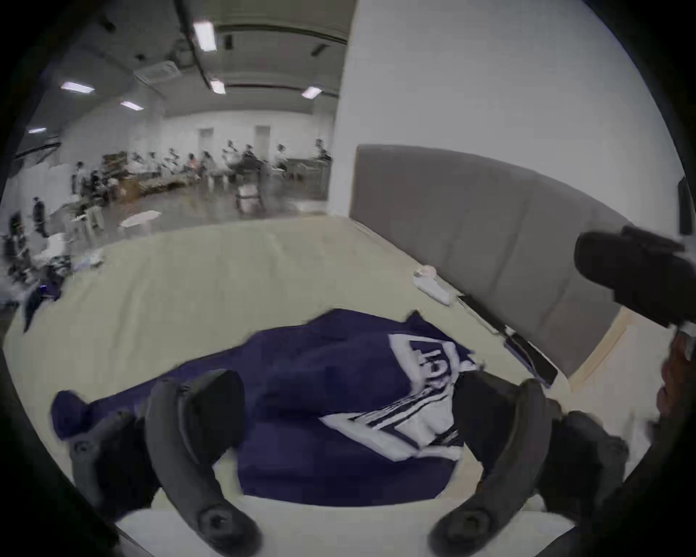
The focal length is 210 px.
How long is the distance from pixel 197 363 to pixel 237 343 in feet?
0.26

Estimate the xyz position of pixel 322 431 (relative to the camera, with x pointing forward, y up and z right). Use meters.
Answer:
(0.196, -0.176, -0.030)

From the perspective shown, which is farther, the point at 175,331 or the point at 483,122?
the point at 483,122

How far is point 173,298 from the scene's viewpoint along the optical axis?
360mm

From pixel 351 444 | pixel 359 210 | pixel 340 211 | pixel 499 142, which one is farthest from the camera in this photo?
pixel 340 211

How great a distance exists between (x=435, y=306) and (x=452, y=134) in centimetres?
54.5

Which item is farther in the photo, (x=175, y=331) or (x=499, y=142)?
(x=499, y=142)

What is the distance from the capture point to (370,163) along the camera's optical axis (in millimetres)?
812

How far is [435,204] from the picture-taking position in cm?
57.5

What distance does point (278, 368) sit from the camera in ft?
0.85

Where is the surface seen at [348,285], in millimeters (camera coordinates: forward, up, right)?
(508, -16, 1)

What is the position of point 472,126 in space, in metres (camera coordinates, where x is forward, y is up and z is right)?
(0.429, 0.456, 0.372)

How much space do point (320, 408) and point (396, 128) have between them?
973 millimetres

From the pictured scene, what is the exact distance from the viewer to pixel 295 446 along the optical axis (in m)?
0.17

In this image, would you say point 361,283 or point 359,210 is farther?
point 359,210

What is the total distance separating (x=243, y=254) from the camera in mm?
576

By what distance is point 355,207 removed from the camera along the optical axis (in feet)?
3.24

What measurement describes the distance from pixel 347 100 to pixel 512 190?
118.7cm

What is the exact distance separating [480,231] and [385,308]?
0.33 m

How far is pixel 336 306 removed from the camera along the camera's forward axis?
0.43 metres

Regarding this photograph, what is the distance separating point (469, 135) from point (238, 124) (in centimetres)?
687.0

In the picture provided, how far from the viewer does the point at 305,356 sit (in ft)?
0.93

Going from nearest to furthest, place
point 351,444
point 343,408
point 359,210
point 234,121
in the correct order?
point 351,444 → point 343,408 → point 359,210 → point 234,121
